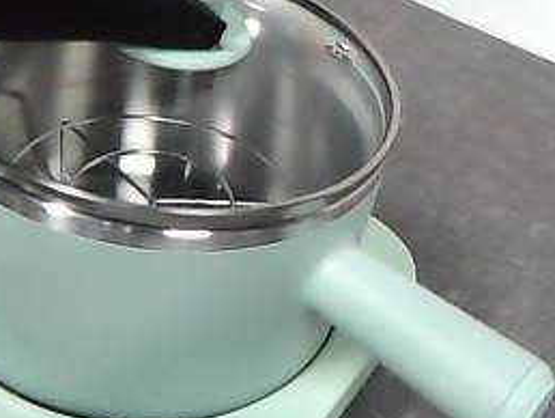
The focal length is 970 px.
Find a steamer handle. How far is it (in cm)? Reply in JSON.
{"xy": [431, 341], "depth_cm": 29.9}
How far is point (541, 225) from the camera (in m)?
0.562
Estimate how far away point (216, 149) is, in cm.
37.5
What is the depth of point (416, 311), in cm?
30.5
